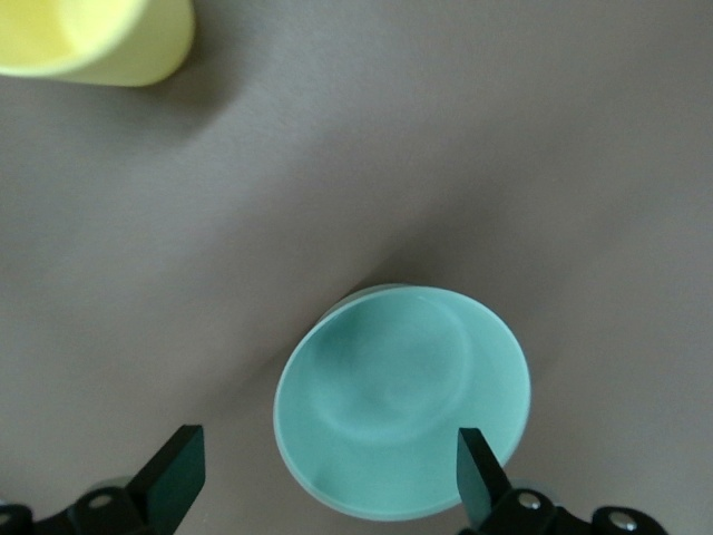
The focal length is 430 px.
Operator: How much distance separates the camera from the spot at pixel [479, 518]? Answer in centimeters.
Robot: 11.9 cm
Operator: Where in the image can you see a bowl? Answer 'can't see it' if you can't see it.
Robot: [402, 402]
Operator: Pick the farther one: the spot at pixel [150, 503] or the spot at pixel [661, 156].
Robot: the spot at pixel [661, 156]
